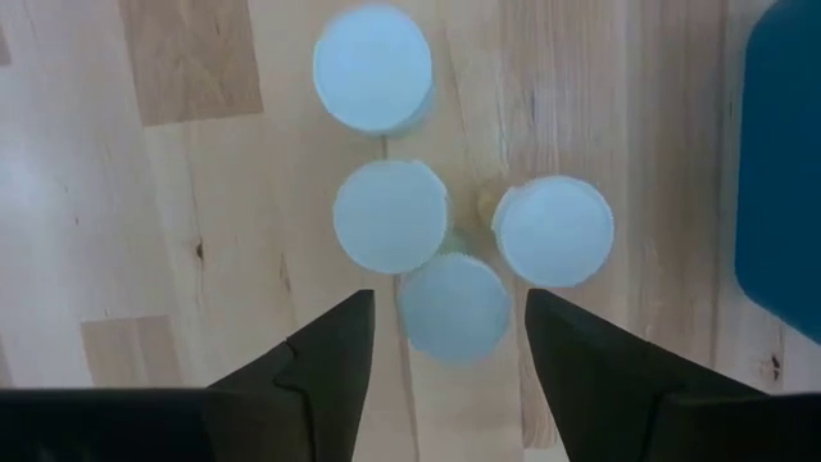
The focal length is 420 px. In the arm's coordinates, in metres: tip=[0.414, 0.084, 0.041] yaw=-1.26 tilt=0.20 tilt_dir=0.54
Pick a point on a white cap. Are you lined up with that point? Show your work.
White cap: pixel (372, 51)
Going straight down, the gripper lands at: (454, 304)
Error right in the picture ≈ -0.019 m
Error up in the picture ≈ 0.060 m
Picture right, in the arm's axes = (cos(yaw), sin(yaw)) = (cos(-1.26), sin(-1.26)) = (0.306, -0.952)
Picture up, in the arm's axes = (-sin(yaw), cos(yaw)) = (0.952, 0.306)
Move = error right × picture right + error up × picture up = -0.019 × (0.306, -0.952) + 0.060 × (0.952, 0.306) = (0.051, 0.036) m
Target = tip + move = (0.414, 0.084) + (0.051, 0.036) = (0.465, 0.120) m
Distance to move = √(0.051² + 0.036²) = 0.062 m
Lined up (within 0.02 m)? 0.062 ≥ 0.02, so no
